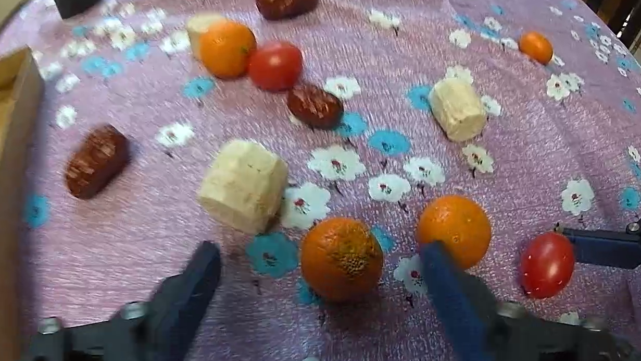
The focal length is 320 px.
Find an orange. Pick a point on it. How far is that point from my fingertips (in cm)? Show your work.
Where the fingertips would meet: at (320, 243), depth: about 13.1 cm
Orange: at (341, 256), depth: about 11.0 cm
Ahead = object depth - fingertip depth = 11.0 - 13.1 = -2.1 cm
Right of the fingertips: about 0.7 cm
Down from the fingertips: about 0.0 cm
Straight-line distance = sqrt(ahead^2 + right^2 + down^2) = sqrt((-2.1)^2 + 0.7^2 + 0.0^2) = 2.2 cm
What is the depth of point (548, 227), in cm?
14.8
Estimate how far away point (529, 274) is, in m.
0.118
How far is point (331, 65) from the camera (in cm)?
20.6
